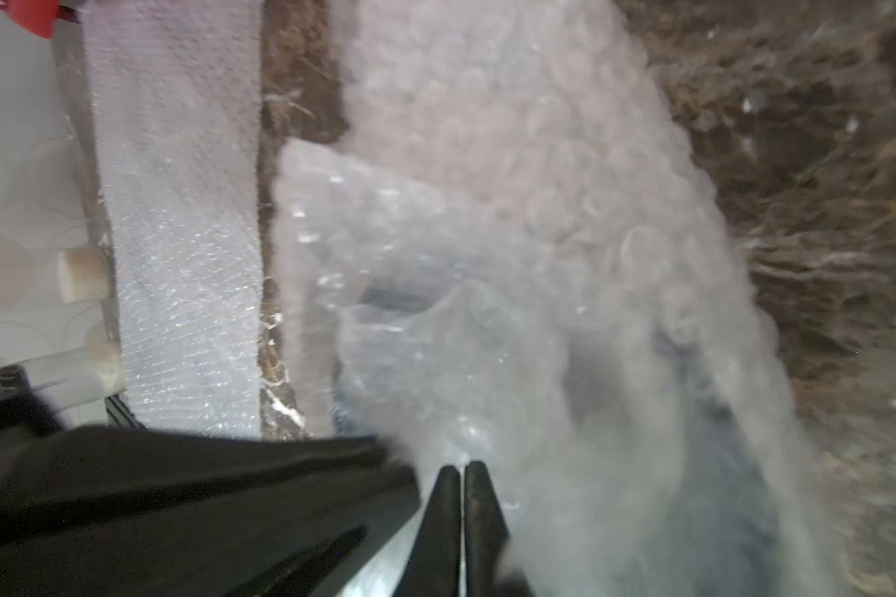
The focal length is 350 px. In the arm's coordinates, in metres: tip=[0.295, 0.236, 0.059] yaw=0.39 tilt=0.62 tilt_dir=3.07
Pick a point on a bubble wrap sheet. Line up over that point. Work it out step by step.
Bubble wrap sheet: pixel (171, 41)
Spot straight below the gripper: (537, 394)
Offset right in the picture ≈ -0.266 m
Offset up in the picture ≈ 0.171 m
Picture right, in the arm's axes = (cos(yaw), sin(yaw)) = (cos(0.39), sin(0.39)) = (0.925, 0.380)
Picture up, in the arm's axes = (-sin(yaw), cos(yaw)) = (-0.380, 0.925)
Move = offset right · picture right + offset up · picture up = -0.266 · (0.925, 0.380) + 0.171 · (-0.380, 0.925) = (-0.311, 0.057) m
New position = tip + move = (0.295, 0.236) + (-0.311, 0.057) = (-0.016, 0.293) m
Distance to move = √((-0.311)² + 0.057²) = 0.316 m
Lined up already (within 0.02 m)? 0.316 ≥ 0.02, so no
